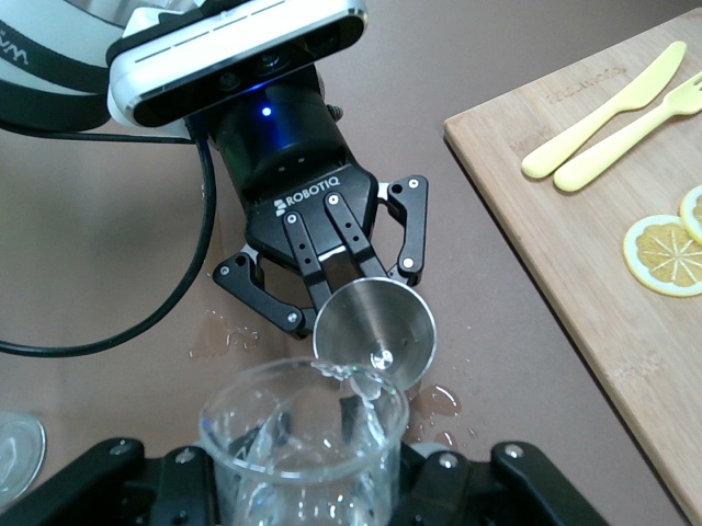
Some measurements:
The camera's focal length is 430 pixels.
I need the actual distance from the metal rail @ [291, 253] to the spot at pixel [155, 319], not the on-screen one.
no metal rail in this image

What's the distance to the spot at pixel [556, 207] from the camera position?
approx. 31.2 cm

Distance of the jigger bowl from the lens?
approx. 18.3 cm

